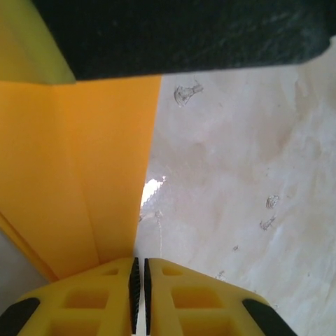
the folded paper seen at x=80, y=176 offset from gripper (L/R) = left: 1.8 cm
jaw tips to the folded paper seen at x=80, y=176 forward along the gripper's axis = 0.5 cm
